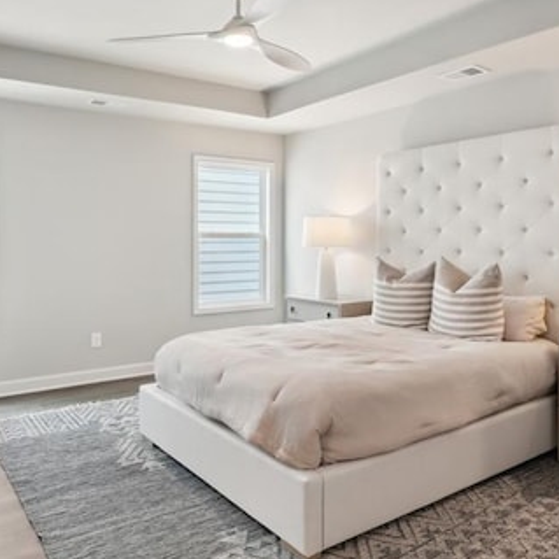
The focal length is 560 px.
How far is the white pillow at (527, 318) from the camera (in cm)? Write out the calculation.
Endpoints: (525, 296), (525, 341)
Actual span ~ 27.5 cm
Span in pixels = 341 - 296 = 45 px
Distance from the camera = focal length * actual span / span in pixels = 560 * 27.5 / 45 = 342.2 cm
